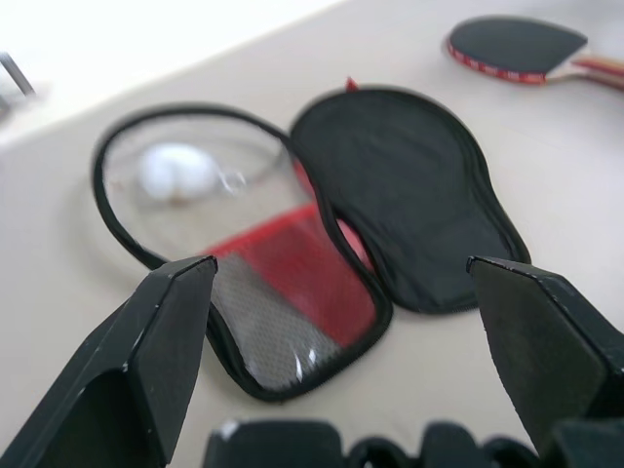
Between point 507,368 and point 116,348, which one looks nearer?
point 116,348

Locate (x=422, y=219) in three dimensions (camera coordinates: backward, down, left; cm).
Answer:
(-30.0, -1.3, -8.6)

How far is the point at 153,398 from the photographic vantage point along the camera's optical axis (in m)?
0.06

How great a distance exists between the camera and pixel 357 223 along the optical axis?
0.971 ft

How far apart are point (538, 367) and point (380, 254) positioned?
0.21 m

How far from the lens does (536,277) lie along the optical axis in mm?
77

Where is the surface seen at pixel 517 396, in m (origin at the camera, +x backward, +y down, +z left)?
(-0.080, 0.034, -0.043)

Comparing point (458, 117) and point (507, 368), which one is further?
point (458, 117)

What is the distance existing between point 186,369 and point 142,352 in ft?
0.07

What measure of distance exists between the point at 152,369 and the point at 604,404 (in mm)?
72

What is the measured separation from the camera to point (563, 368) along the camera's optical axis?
0.07 m

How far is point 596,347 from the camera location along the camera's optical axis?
6.1 cm

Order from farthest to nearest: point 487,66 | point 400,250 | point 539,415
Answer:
point 487,66
point 400,250
point 539,415

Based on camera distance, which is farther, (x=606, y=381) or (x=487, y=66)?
(x=487, y=66)

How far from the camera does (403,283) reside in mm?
268

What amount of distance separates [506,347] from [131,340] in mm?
77

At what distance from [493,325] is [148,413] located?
0.253ft

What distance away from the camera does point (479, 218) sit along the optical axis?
0.30 meters

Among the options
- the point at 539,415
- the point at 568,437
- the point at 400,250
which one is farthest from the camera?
the point at 400,250

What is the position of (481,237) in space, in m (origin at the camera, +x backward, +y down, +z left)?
(-0.288, 0.001, -0.127)

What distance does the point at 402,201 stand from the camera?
0.31 metres

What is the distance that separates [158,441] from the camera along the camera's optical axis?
6.5 centimetres
